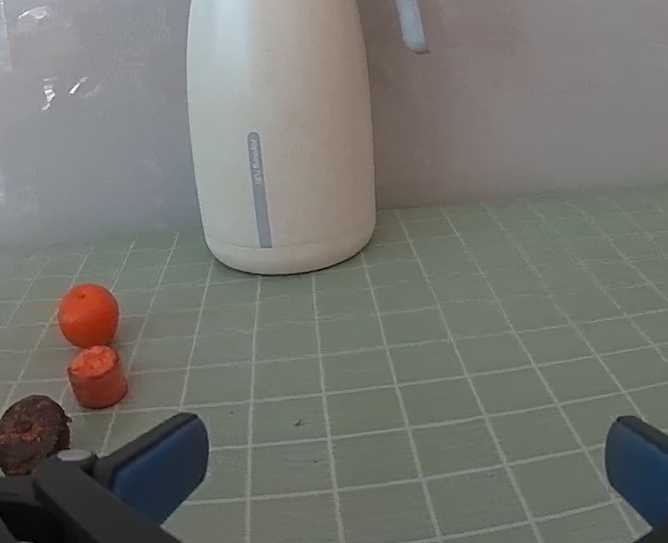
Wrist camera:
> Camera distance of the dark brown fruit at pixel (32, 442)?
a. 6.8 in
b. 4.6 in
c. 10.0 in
c. 10.0 in
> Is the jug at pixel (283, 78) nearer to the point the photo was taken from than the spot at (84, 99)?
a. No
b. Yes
b. Yes
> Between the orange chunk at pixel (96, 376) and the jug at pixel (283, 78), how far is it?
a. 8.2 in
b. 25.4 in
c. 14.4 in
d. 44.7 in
a. 8.2 in
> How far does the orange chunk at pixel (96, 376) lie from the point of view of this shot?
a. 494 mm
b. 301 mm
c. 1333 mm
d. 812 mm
b. 301 mm
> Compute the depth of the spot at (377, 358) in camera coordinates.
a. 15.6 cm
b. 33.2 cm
b. 33.2 cm
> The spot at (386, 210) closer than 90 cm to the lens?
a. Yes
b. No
a. Yes
